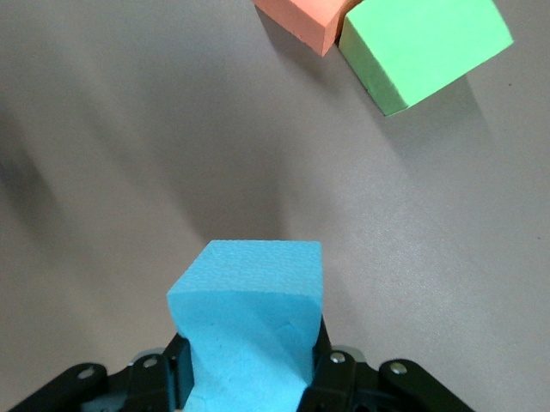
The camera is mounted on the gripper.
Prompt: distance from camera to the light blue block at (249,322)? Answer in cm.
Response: 12.1 centimeters

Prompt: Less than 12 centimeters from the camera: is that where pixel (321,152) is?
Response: no

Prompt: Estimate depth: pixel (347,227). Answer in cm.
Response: 24.8 centimeters

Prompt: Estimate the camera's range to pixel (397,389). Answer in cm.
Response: 9.8 centimeters

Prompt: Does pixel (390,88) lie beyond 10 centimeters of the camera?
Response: yes

